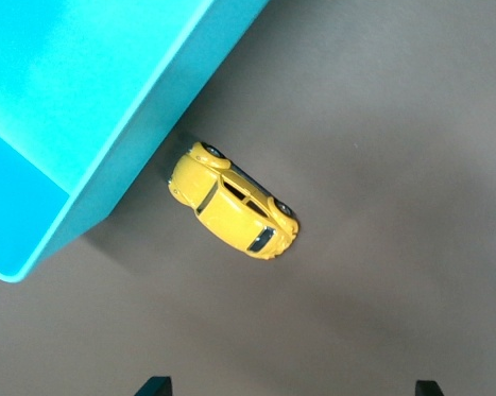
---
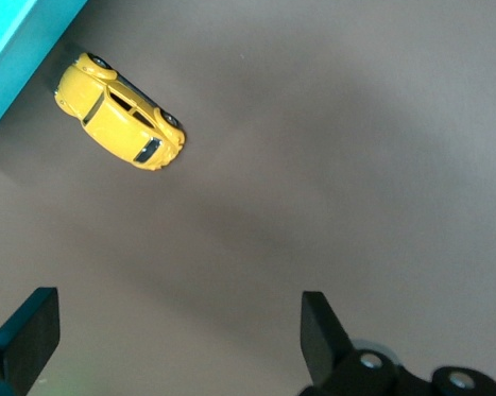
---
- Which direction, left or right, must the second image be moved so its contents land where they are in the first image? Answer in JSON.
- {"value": "right"}
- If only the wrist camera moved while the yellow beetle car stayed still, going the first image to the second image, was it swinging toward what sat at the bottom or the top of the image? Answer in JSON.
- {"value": "the bottom"}
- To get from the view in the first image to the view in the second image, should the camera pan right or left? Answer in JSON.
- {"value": "right"}
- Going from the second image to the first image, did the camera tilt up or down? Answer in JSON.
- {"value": "up"}
